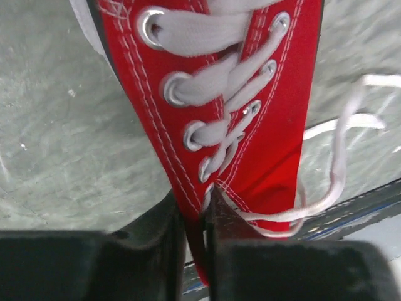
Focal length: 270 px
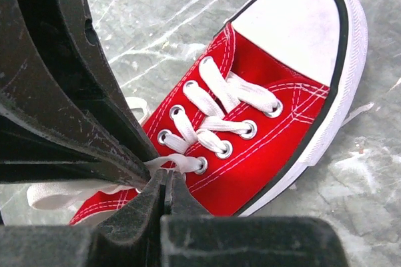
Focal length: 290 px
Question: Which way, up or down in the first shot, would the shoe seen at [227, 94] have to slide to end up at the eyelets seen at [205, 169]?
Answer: down

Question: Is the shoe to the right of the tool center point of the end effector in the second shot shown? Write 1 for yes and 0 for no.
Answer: 1

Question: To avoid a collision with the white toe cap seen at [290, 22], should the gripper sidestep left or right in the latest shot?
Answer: left

